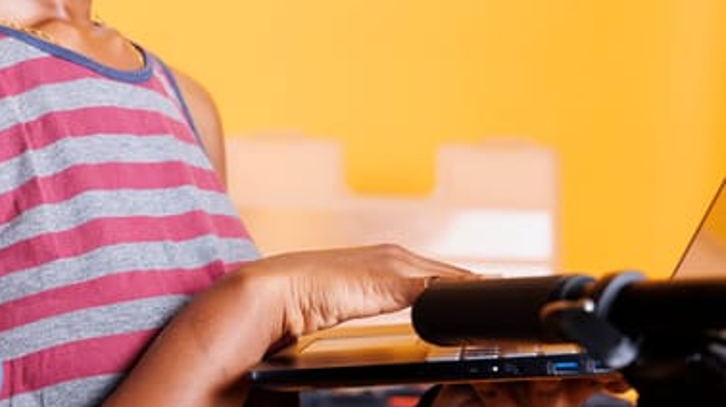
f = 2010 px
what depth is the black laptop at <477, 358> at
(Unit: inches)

44.6

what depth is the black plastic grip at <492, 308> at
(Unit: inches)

39.1

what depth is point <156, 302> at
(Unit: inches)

52.9

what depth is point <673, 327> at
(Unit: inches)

33.9

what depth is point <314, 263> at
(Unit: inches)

47.9

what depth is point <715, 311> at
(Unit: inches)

33.2

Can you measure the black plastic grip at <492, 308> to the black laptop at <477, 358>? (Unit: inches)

5.6

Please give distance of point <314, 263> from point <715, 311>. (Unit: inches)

16.0

